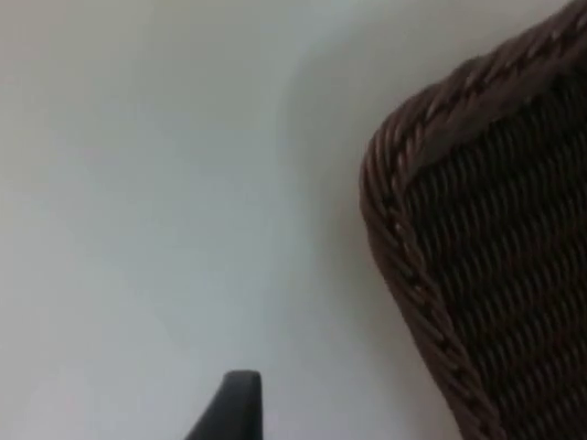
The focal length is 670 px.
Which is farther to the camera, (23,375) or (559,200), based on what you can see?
(559,200)

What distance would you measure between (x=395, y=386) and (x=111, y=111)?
18.0 cm

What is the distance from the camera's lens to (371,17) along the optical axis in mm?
302

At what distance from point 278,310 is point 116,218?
81 mm

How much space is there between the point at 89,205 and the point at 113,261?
0.02 m

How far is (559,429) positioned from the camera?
13.64 inches

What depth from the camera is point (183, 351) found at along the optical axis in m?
0.28

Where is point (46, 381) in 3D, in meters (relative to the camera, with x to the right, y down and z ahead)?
(-0.097, 0.063, 0.264)

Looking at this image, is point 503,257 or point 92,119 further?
point 503,257

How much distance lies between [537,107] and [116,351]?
22.6cm

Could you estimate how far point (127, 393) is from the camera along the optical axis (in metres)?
0.28

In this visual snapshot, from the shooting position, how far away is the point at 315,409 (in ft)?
1.01

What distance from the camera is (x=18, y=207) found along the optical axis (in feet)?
0.84

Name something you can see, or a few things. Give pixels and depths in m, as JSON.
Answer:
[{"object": "basket", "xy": [398, 242], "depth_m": 0.244}]

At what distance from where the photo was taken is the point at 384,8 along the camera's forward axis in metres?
0.30

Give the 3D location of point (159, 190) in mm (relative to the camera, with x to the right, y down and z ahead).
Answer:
(-55, -12, 275)

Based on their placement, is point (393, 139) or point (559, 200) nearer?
point (393, 139)

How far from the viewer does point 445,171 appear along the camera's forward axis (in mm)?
315
